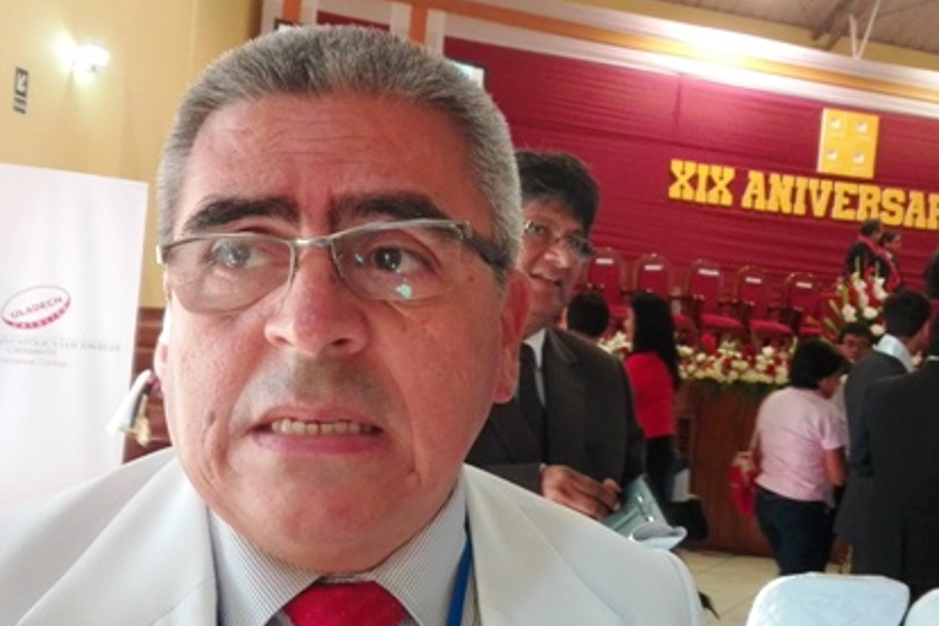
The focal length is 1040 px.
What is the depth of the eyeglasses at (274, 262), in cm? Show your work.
Edges: (167, 278), (503, 255)
Real size ~ 16.1 cm
Size in pixels = sqrt((503 - 167)**2 + (278 - 255)**2) = 337 px
Depth = focal length * real size / size in pixels = 1040 * 16.1 / 337 = 49.7 cm
